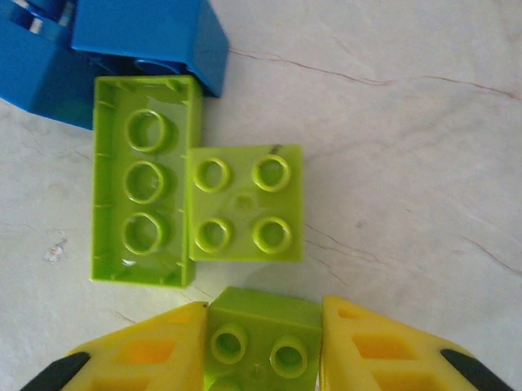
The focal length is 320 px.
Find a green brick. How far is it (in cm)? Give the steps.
Position in the image: (245, 189)
Edges: (244, 146), (246, 260)
Span in the image = √((246 − 244)² + (260 − 146)²) = 114 px
Physical span ≈ 3.0 cm
Depth = focal length × physical span ÷ span in the image = 320 × 3.0 ÷ 114 = 8.4 cm
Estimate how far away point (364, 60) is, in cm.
9.9
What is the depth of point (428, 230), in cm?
9.8
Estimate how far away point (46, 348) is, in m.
0.118
